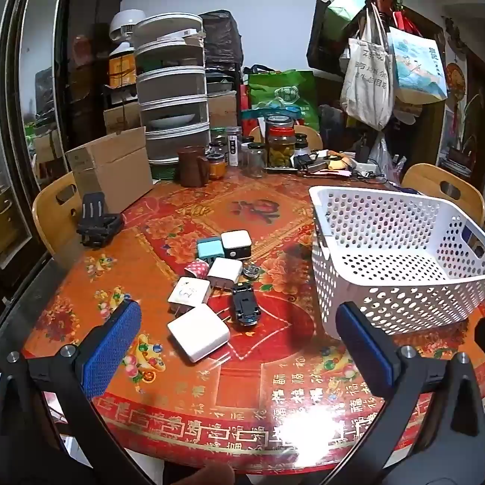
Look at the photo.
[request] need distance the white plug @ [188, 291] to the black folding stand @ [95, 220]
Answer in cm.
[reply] 29.3 cm
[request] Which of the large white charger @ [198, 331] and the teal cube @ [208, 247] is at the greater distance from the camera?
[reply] the teal cube
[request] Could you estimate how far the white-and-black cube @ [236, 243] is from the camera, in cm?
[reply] 38.1 cm
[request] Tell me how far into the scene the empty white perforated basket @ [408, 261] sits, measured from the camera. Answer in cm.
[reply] 33.8 cm
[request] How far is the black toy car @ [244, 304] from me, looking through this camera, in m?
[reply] 0.284 m
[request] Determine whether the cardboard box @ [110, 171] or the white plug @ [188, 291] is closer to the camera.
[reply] the white plug
